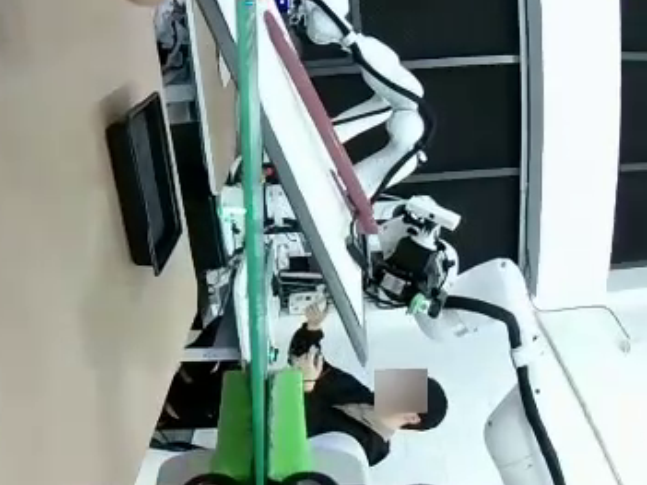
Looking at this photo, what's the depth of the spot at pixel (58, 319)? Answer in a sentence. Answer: Looking through the camera, the spot at pixel (58, 319) is about 52.1 cm away.
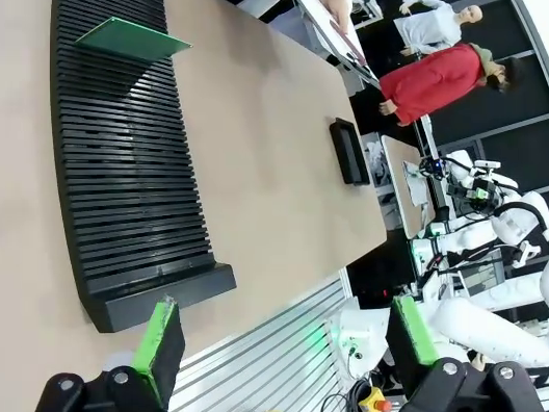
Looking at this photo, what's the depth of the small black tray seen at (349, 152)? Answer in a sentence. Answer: Looking through the camera, the small black tray seen at (349, 152) is about 103.5 cm away.
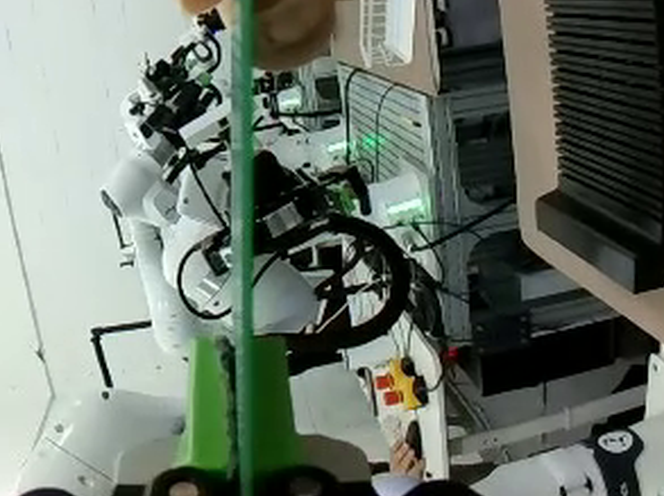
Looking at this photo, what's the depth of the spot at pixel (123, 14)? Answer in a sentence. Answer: Looking through the camera, the spot at pixel (123, 14) is about 459.3 cm away.
